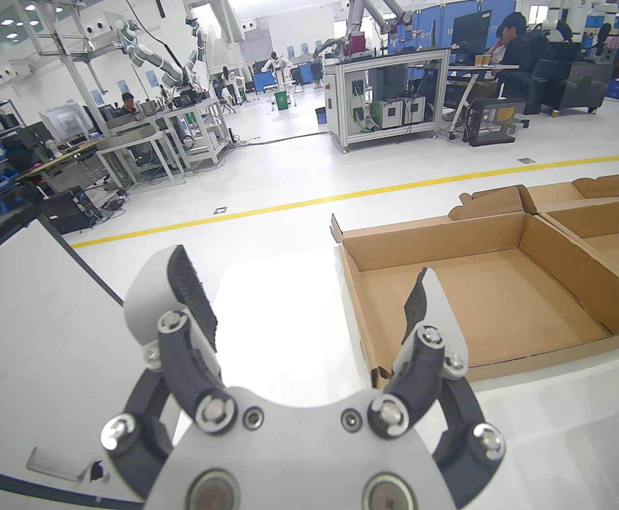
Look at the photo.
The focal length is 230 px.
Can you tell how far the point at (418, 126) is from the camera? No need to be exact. Maybe 2.8 m.
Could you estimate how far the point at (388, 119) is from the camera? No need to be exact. The depth is 2.7 m.
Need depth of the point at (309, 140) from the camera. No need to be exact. About 3.5 m from the camera.
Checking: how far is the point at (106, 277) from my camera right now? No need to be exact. Its depth is about 1.8 m.
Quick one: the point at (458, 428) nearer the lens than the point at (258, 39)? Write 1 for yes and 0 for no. 1
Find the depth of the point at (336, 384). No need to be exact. Close to 0.3 m.
